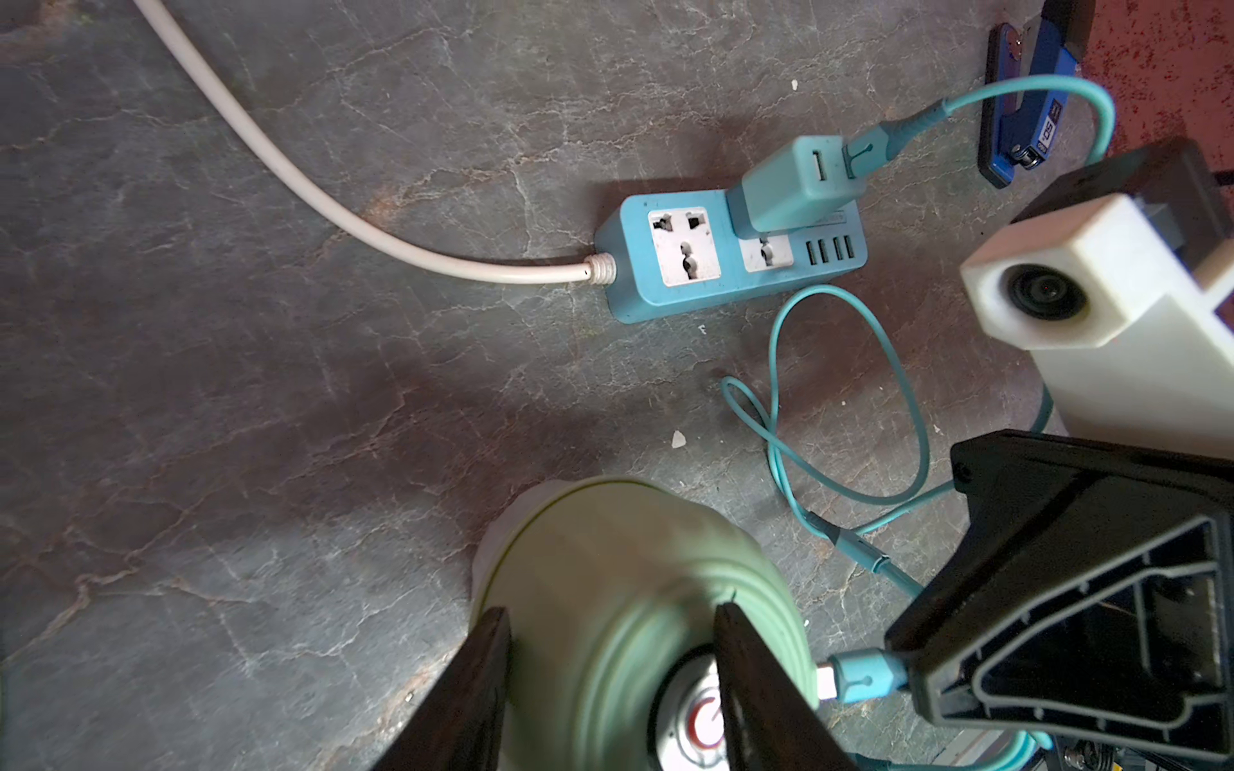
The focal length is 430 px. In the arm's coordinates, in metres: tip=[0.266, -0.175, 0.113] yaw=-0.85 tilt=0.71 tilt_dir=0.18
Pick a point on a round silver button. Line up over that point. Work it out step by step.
Round silver button: at (694, 723)
Where the gripper would land: (613, 627)
Gap right in the picture ≈ 0.014 m
Gap up in the picture ≈ -0.018 m
Picture right, in the arm's axes = (cos(yaw), sin(yaw)) = (cos(-0.85), sin(-0.85)) = (0.660, -0.751)
Picture up, in the arm's axes = (-sin(yaw), cos(yaw)) = (0.751, 0.660)
Move = gap right × picture right + gap up × picture up = 0.014 × (0.660, -0.751) + (-0.018) × (0.751, 0.660) = (-0.004, -0.022) m
Goal = tip + move = (0.266, -0.175) + (-0.004, -0.022) = (0.262, -0.197) m
Distance to move = √((-0.004)² + (-0.022)²) = 0.022 m
Lined up already (within 0.02 m)? 0.022 ≥ 0.02, so no
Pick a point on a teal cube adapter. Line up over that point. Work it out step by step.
Teal cube adapter: at (795, 184)
Where the gripper would land: (613, 627)
Gap right in the picture ≈ 0.097 m
Gap up in the picture ≈ 0.137 m
Picture right, in the arm's axes = (cos(yaw), sin(yaw)) = (cos(-0.85), sin(-0.85)) = (0.660, -0.751)
Picture up, in the arm's axes = (-sin(yaw), cos(yaw)) = (0.751, 0.660)
Move = gap right × picture right + gap up × picture up = 0.097 × (0.660, -0.751) + 0.137 × (0.751, 0.660) = (0.167, 0.018) m
Goal = tip + move = (0.266, -0.175) + (0.167, 0.018) = (0.433, -0.157) m
Distance to move = √(0.167² + 0.018²) = 0.168 m
Lined up already (within 0.02 m)? 0.168 ≥ 0.02, so no
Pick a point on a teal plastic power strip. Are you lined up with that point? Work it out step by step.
Teal plastic power strip: at (702, 267)
Where the gripper would land: (613, 627)
Gap right in the picture ≈ 0.080 m
Gap up in the picture ≈ 0.115 m
Picture right, in the arm's axes = (cos(yaw), sin(yaw)) = (cos(-0.85), sin(-0.85)) = (0.660, -0.751)
Picture up, in the arm's axes = (-sin(yaw), cos(yaw)) = (0.751, 0.660)
Move = gap right × picture right + gap up × picture up = 0.080 × (0.660, -0.751) + 0.115 × (0.751, 0.660) = (0.139, 0.016) m
Goal = tip + move = (0.266, -0.175) + (0.139, 0.016) = (0.405, -0.159) m
Distance to move = √(0.139² + 0.016²) = 0.140 m
Lined up (within 0.02 m)? 0.140 ≥ 0.02, so no
